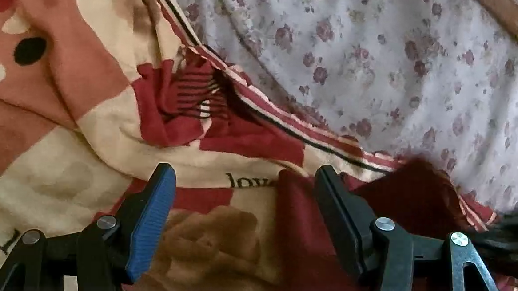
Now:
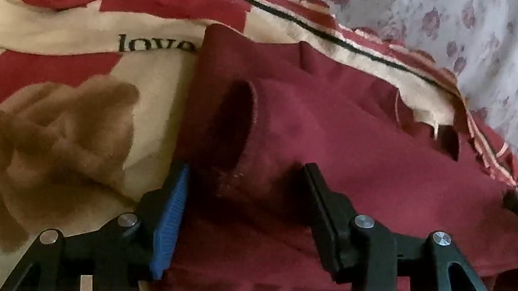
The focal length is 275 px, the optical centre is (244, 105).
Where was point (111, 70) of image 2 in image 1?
[230, 202]
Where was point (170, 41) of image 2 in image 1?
[264, 180]
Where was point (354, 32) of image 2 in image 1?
[374, 156]
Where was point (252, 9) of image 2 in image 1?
[306, 146]
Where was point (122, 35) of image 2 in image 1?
[229, 174]
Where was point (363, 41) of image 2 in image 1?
[380, 161]
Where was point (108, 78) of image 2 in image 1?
[230, 208]
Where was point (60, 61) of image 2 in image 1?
[186, 193]
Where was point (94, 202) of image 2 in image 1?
[246, 287]
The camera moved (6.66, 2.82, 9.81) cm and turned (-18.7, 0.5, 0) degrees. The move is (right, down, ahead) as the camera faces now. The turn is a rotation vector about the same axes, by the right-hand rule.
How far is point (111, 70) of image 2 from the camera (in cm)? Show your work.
Same point in image 1: (230, 202)
Lens distortion: too large to triangulate
Depth ~ 15.3 cm
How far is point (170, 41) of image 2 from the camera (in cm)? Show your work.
Same point in image 1: (264, 180)
Lens distortion: small
Without the rotation = (264, 180) rotated by (18.7, -0.5, 0) degrees = (261, 88)
Parallax in x = 261 - 170 = 91 px
Pixels from centre = 261 - 244 = 17 px
Depth = (focal length * move right - pixels from centre * move ahead) / parallax = (275 * 6.66 - 17 * 9.81) / 91 = (1831.5 - 166.77) / 91 = 1664.73 / 91 = 18.3 cm
